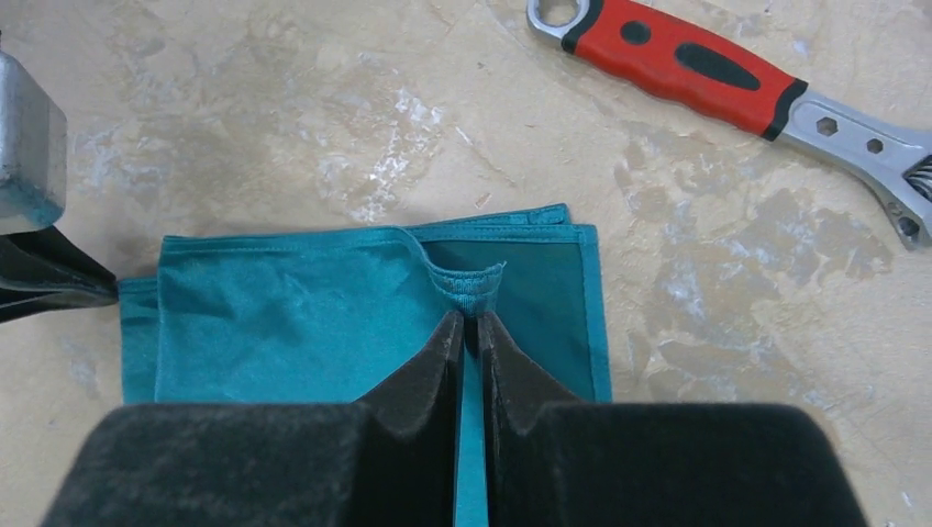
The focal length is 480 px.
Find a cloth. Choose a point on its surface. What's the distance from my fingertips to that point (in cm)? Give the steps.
Where the fingertips would meet: at (469, 320), depth ≈ 15.0 cm
Cloth: at (279, 317), depth ≈ 24.3 cm
Ahead = object depth - fingertip depth = 24.3 - 15.0 = 9.3 cm
Right of the fingertips ≈ -9.8 cm
Down from the fingertips ≈ 0.8 cm
Distance = √(ahead² + right² + down²) = √(9.3² + (-9.8)² + 0.8²) = 13.5 cm
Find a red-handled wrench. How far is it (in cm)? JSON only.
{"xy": [645, 46], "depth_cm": 22.1}
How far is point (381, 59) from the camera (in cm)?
25.6
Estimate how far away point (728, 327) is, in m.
0.215
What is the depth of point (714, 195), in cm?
22.3
